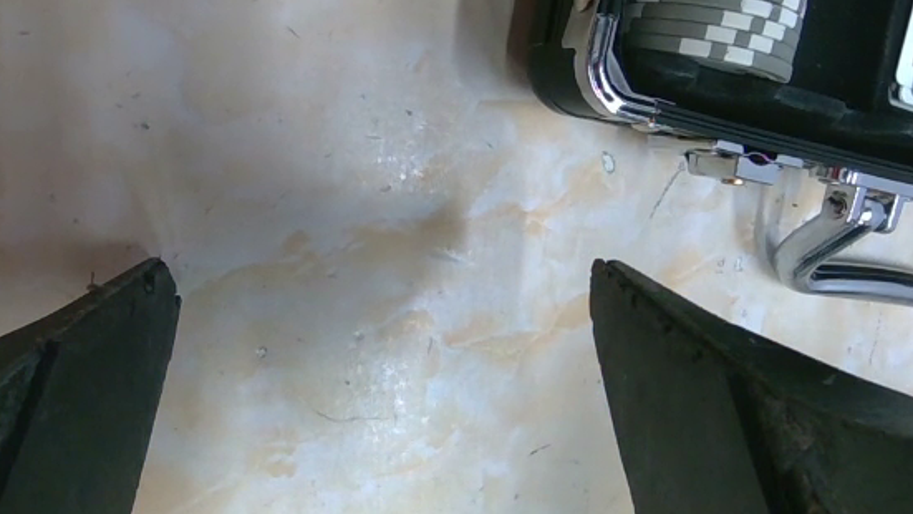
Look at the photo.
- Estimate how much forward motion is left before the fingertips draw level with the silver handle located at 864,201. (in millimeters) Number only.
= 33
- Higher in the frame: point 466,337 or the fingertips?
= The fingertips.
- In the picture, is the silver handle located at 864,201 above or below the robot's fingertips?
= Above.
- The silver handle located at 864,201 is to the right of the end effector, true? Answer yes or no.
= Yes.
